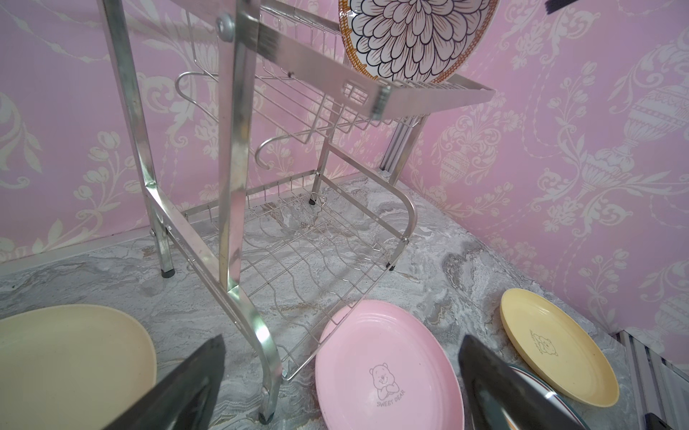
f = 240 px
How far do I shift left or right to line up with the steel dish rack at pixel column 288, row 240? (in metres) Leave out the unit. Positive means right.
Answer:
-0.100
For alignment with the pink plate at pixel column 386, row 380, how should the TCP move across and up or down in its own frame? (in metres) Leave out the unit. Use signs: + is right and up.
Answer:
+0.064, -0.258
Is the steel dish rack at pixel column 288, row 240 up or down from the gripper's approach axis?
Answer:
down
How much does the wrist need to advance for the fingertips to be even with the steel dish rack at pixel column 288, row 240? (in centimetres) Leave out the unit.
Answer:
33.6
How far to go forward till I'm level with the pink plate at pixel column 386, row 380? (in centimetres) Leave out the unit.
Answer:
13.9
